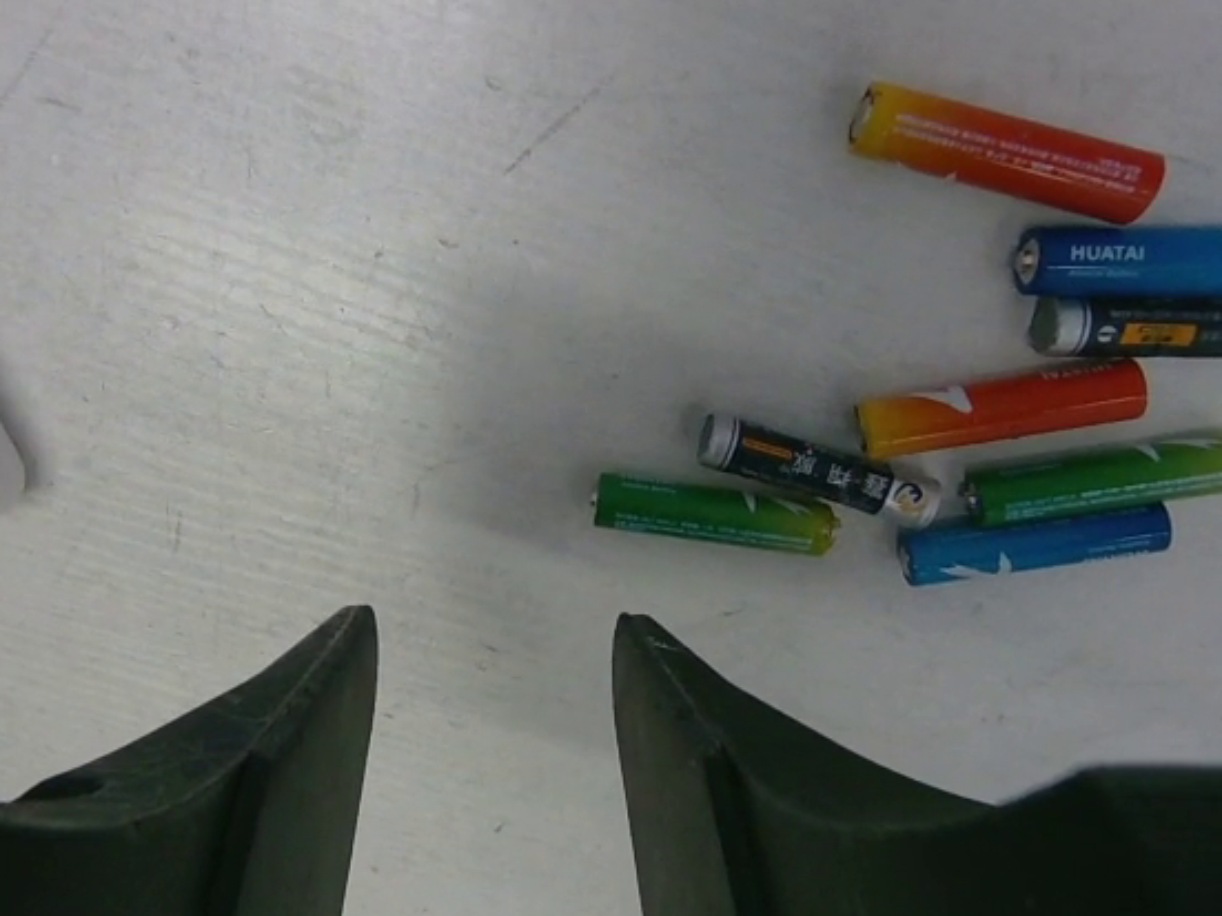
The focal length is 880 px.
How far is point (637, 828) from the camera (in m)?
0.121
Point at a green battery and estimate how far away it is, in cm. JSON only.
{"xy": [706, 513], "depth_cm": 15.8}
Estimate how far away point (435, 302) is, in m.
0.152
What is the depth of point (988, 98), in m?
0.127
